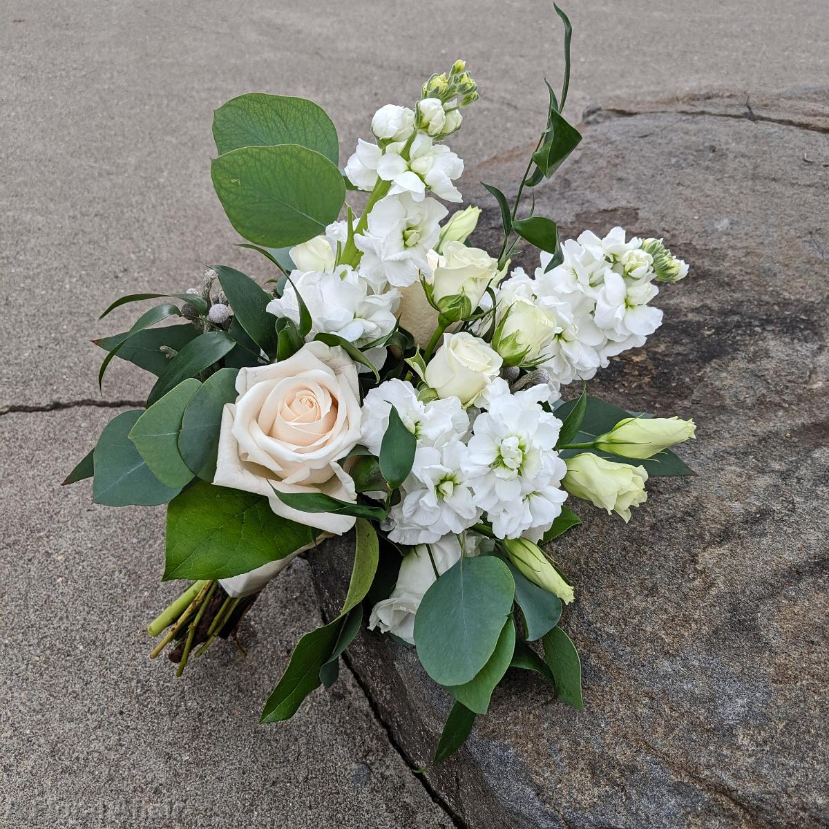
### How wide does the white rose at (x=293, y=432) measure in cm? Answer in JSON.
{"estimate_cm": 8.7}

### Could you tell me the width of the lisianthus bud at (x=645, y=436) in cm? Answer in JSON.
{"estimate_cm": 2.1}

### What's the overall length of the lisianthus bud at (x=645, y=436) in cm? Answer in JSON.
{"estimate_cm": 5.4}

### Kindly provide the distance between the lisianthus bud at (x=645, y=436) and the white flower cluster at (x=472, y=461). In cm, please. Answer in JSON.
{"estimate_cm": 10.9}

